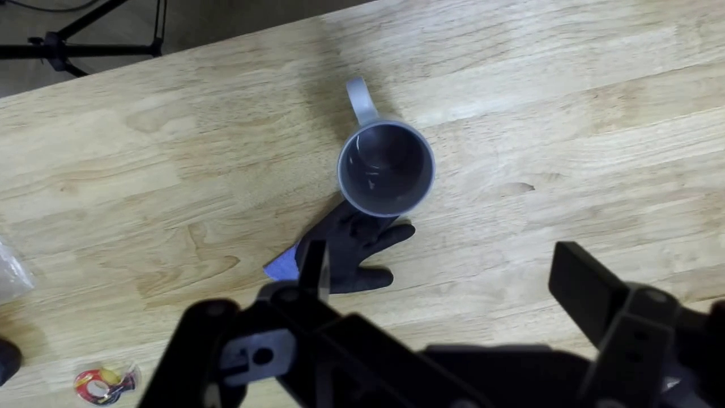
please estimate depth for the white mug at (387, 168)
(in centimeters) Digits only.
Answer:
47.7
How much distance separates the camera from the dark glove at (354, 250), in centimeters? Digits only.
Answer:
50.4
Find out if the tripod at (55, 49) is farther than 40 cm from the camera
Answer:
yes
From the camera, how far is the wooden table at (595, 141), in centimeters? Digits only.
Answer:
47.2
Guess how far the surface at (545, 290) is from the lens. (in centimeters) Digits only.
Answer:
54.2
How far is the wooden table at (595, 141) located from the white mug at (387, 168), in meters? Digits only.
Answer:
0.238
